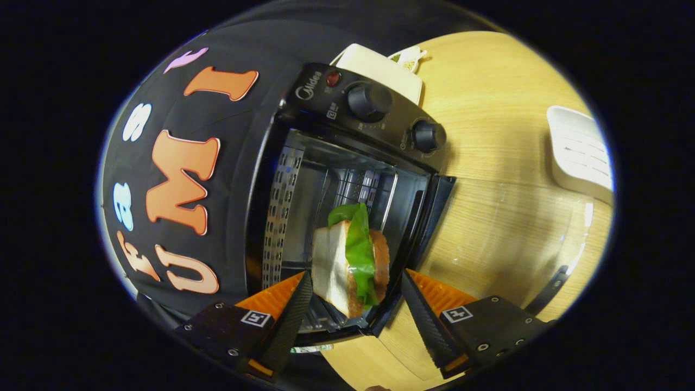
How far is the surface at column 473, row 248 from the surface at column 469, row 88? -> 25.1 centimeters
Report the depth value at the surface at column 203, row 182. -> 39.4 centimeters
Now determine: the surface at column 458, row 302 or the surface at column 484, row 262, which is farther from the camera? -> the surface at column 484, row 262
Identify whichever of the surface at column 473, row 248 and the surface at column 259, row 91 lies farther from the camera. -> the surface at column 259, row 91
